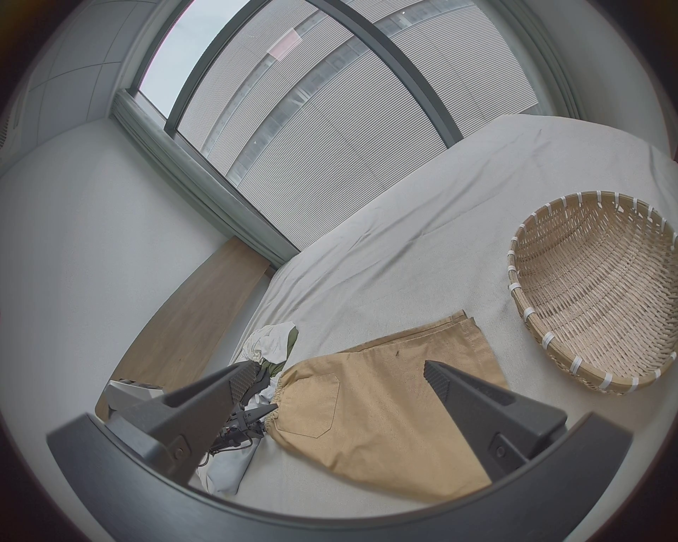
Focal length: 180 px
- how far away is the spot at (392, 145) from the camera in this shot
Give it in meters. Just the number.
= 0.982
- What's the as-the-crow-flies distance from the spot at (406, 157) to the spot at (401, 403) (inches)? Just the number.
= 49.8
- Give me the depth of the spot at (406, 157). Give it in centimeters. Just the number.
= 101.1
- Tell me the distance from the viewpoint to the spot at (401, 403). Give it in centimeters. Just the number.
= 19.9
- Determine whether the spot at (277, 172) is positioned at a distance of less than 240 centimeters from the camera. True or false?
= True
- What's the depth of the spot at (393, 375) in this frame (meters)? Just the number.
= 0.245
